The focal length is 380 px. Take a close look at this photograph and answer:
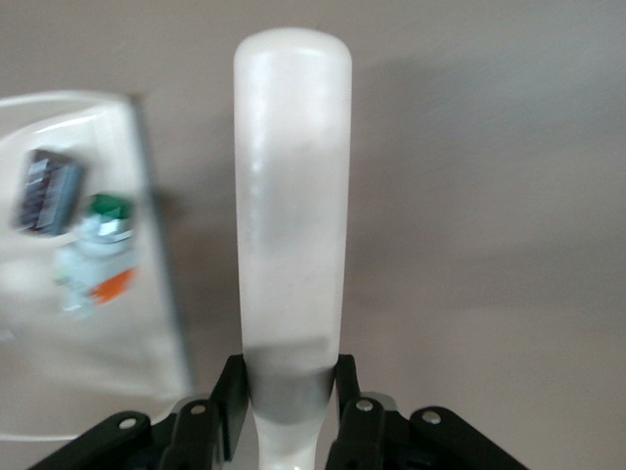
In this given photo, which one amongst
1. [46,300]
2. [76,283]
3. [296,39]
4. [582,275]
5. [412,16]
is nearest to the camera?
[296,39]

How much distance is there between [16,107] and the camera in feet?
0.850

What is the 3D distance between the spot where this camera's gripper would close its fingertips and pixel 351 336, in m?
0.107

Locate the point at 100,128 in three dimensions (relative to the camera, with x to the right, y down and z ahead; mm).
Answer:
(-147, -74, 256)

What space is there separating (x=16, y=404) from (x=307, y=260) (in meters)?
0.332

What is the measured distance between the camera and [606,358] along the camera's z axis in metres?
0.239

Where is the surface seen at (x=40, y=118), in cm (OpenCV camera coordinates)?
(-19.2, -8.2, 26.1)

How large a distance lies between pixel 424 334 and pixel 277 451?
140mm

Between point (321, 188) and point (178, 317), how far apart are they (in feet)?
0.682

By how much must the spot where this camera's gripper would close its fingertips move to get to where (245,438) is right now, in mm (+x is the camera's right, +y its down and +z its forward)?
(-45, 100, 135)

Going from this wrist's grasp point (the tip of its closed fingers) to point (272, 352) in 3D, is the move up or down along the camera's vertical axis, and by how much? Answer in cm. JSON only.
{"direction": "up", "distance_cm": 1.8}

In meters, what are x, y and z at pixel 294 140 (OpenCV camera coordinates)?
(-0.006, -0.029, 0.114)

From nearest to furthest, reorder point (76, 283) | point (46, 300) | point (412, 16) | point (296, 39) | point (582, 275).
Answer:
point (296, 39) → point (412, 16) → point (582, 275) → point (76, 283) → point (46, 300)

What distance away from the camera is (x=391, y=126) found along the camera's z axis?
0.226 m

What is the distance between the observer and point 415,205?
0.235 m

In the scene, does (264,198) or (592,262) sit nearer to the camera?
(264,198)

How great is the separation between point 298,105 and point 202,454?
0.095 meters

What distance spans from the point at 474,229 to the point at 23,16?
31.8cm

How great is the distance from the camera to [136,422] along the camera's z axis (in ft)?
0.352

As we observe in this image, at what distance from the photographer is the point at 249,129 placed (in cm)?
11.8

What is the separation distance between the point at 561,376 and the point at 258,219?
240 millimetres

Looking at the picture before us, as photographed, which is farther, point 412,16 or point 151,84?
point 151,84

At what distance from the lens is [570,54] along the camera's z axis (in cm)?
20.2

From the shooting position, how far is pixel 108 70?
0.244m

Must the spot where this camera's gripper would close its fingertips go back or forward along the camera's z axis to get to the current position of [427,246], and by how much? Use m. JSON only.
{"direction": "forward", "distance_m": 0.076}

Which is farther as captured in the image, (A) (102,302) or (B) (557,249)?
(A) (102,302)

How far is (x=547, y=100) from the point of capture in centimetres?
20.9
